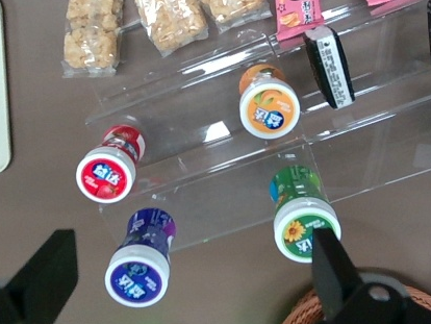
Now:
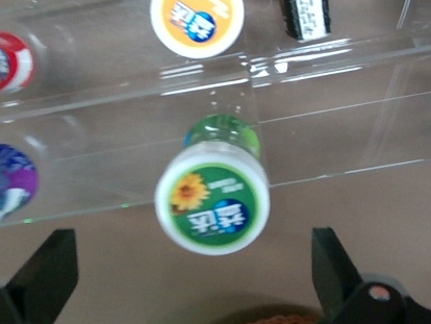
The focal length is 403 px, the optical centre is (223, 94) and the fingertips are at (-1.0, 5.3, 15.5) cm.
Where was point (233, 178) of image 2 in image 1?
[318, 220]
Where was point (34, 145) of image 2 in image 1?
[168, 203]
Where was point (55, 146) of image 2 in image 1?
[182, 202]
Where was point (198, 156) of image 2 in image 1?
[296, 211]
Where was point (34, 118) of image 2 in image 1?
[166, 187]
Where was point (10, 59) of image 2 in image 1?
[136, 147]
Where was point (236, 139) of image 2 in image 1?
[309, 187]
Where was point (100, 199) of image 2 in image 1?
[217, 230]
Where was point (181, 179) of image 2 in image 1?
[288, 225]
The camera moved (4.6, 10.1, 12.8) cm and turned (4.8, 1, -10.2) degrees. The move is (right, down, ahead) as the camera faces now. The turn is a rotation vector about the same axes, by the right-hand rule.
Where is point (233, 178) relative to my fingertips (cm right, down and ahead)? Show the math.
Match in image 1: (318, 220)
Lens distortion: small
Without the rotation = (318, 220) rotated by (-4.8, -1, 10.2) degrees = (286, 272)
Shift in y = 272 - 178 = 94 px
Pixels from centre = 272 - 94 = 178 px
Depth = (focal length * move down - pixels from centre * move ahead) / shift = (403 * 10.1 - 178 * 12.8) / 94 = (4070.3 - 2278.4) / 94 = 1791.9 / 94 = 19.1 cm
Right of the camera = (x - centre x) * depth / focal length = (233 - 223) * 19.1 / 403 = 0.5 cm
Down from the camera = (y - centre y) * depth / focal length = (178 - 94) * 19.1 / 403 = 4.0 cm
From the fingertips = (right, down, depth) - fingertips = (0.5, 4.0, 19.1) - (-1.0, 5.3, 15.5) = (1.5, -1.3, 3.6) cm
Is that point where the fingertips would close? no
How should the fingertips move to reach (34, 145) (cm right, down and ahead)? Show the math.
Match in image 1: (168, 203)
Lens distortion: small
Without the rotation = (168, 203) rotated by (-4.8, -1, 10.2) degrees = (137, 228)
Shift in x = 137 - 34 = 103 px
Pixels from centre = 137 - 223 = -86 px
Depth = (focal length * move right - pixels from centre * move ahead) / shift = (403 * 4.6 - (-86) * 12.8) / 103 = (1853.8 - (-1100.8)) / 103 = 2954.6 / 103 = 28.7 cm
Right of the camera = (x - centre x) * depth / focal length = (34 - 223) * 28.7 / 403 = -13.5 cm
Down from the camera = (y - centre y) * depth / focal length = (145 - 94) * 28.7 / 403 = 3.6 cm
From the fingertips = (right, down, depth) - fingertips = (-13.5, 3.6, 28.7) - (-1.0, 5.3, 15.5) = (-12.5, -1.7, 13.2) cm
Is that point where the fingertips would close? no
